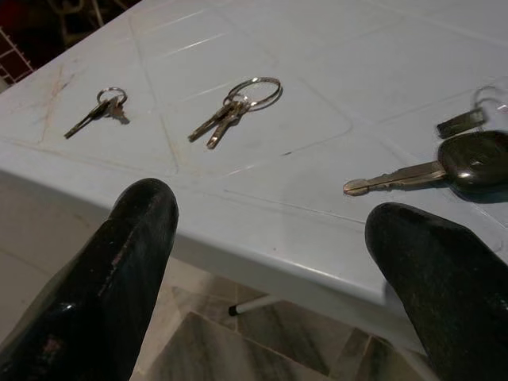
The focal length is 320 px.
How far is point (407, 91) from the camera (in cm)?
20.3
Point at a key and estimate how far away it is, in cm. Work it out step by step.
Pixel: (98, 113)
Edges: (68, 138), (110, 101)
Span in pixels = sqrt((110 - 68)^2 + (138 - 101)^2) = 56 px
Actual span ≈ 5.0 cm
Distance from the camera = focal length * actual span / span in pixels = 320 * 5.0 / 56 = 28.6 cm
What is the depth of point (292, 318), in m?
0.85
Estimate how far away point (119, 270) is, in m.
0.06
